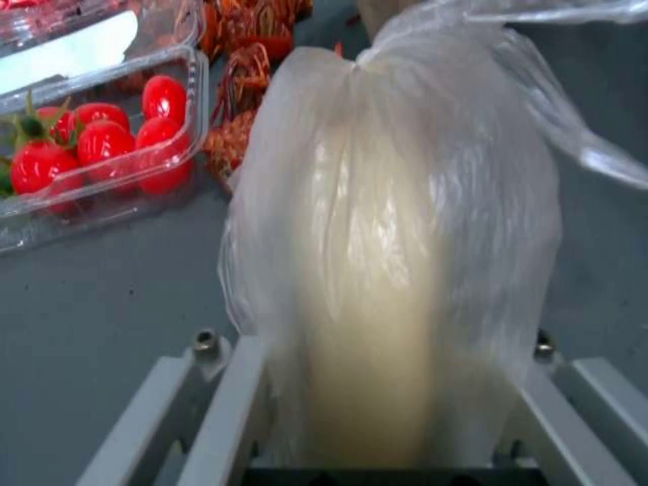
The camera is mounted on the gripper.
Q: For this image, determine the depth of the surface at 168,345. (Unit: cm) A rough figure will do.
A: 13 cm
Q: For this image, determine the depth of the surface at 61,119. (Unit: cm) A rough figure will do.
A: 17 cm
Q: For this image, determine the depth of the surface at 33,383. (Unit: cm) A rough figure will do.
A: 12 cm
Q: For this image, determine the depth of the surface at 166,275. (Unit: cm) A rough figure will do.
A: 15 cm
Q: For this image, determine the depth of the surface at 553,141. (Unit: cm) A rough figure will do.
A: 15 cm
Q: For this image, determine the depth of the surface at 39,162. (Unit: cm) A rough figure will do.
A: 16 cm
